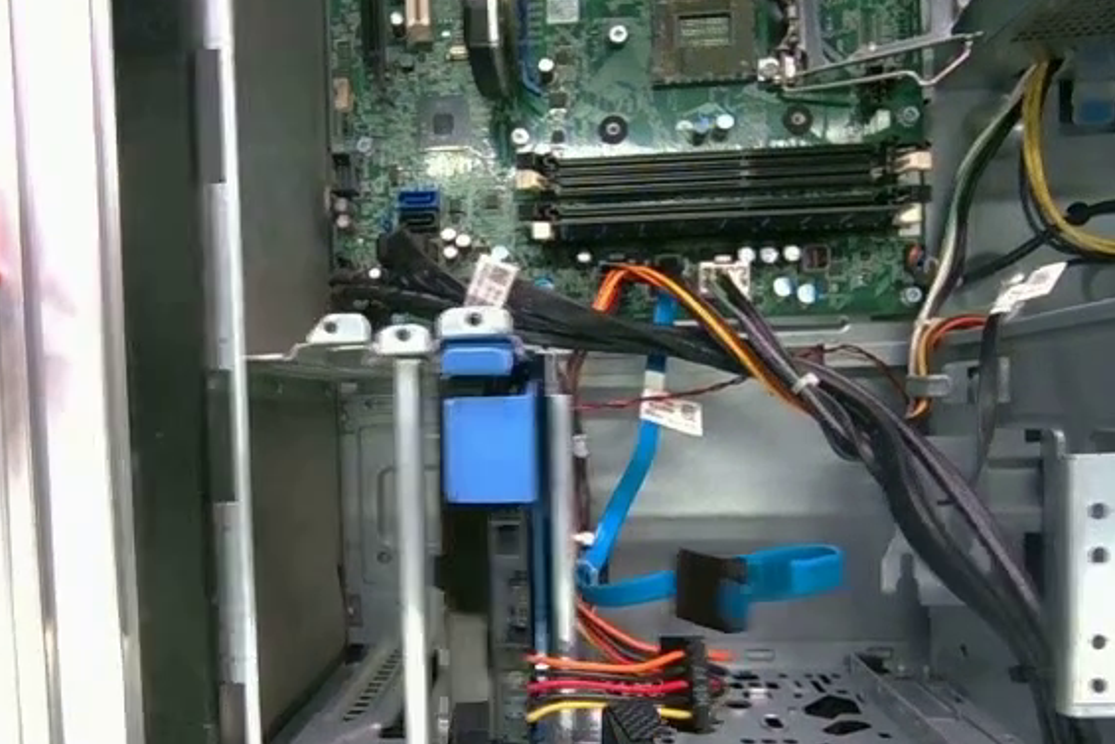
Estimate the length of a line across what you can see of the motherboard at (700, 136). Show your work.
Physical size ≈ 24.3 cm
Edges: (334, 136), (922, 136)
Size in pixels = 922 - 334 = 588 px
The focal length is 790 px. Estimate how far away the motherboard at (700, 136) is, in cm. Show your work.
Distance = focal length * physical size / size in pixels = 790 * 24.3 / 588 = 32.6 cm
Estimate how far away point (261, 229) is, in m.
0.24
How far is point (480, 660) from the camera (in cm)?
20.0
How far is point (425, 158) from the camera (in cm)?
33.3
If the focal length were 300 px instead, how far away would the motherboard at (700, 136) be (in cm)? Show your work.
Distance = focal length * physical size / size in pixels = 300 * 24.3 / 588 = 12.4 cm
